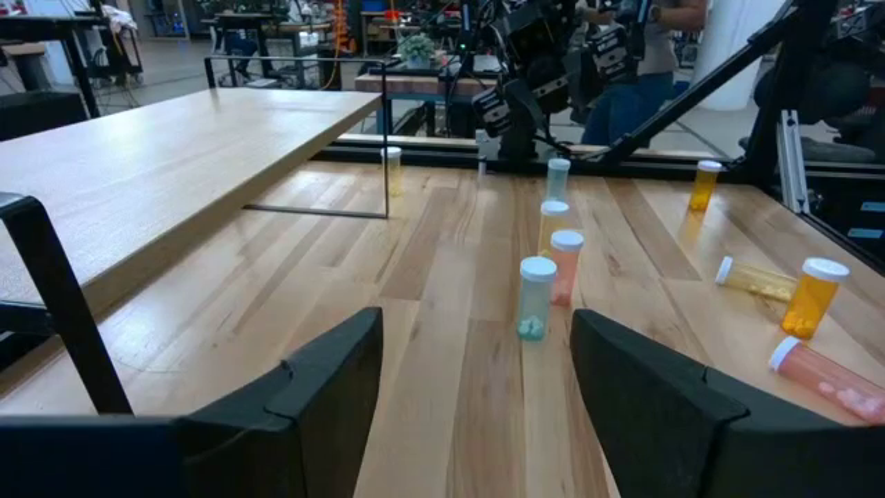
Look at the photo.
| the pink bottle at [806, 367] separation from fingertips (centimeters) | 32.2 |
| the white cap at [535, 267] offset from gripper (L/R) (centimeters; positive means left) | -5.6 |
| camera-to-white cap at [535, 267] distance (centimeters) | 33.0 |
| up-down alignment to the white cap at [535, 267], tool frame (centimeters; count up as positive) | -6.8 |
